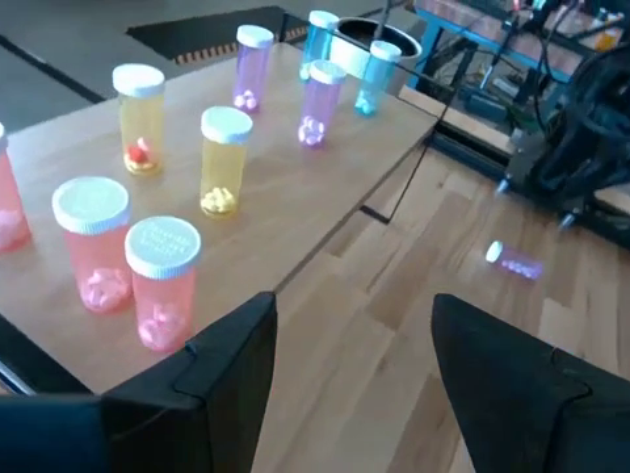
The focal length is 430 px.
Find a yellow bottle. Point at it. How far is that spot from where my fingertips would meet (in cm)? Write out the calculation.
Where the fingertips would meet: pixel (363, 314), depth ≈ 11.0 cm
Yellow bottle: pixel (135, 78), depth ≈ 23.0 cm
Ahead = object depth - fingertip depth = 23.0 - 11.0 = 12.0 cm
Right of the fingertips ≈ -11.3 cm
Down from the fingertips ≈ -10.7 cm
Total distance = √(ahead² + right² + down²) = √(12.0² + (-11.3)² + (-10.7)²) = 19.7 cm
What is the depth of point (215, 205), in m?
0.252
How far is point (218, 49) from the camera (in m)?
2.695
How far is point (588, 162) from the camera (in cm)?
60.7
